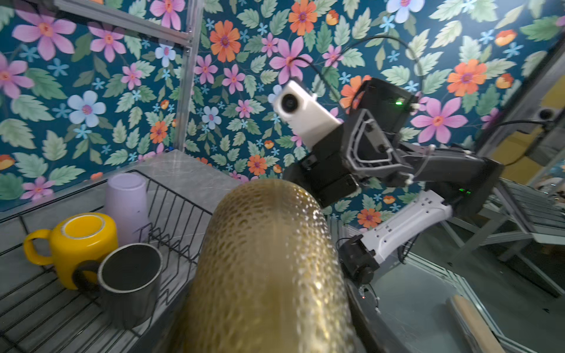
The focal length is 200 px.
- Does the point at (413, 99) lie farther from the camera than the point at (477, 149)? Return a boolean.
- False
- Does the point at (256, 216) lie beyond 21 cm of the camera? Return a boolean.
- False
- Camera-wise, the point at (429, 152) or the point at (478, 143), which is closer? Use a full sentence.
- Between the point at (429, 152) and the point at (478, 143), the one closer to the camera is the point at (429, 152).
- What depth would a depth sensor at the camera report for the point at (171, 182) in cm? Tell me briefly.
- The depth at the point at (171, 182) is 67.0 cm.
